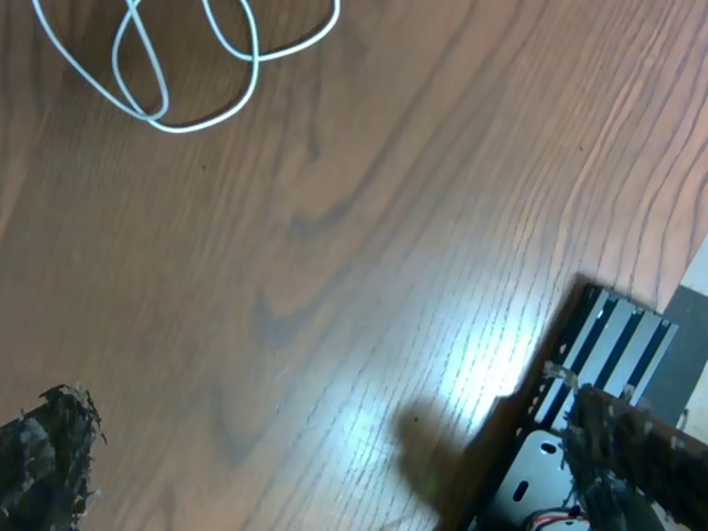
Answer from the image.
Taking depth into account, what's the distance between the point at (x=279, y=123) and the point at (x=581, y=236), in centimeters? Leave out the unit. 22
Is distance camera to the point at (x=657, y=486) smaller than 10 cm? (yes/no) Yes.
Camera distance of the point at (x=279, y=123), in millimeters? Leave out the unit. 320
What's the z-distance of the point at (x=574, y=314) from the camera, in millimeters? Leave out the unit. 339
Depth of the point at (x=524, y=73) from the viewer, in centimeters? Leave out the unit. 33
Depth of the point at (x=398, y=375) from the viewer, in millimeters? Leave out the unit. 345
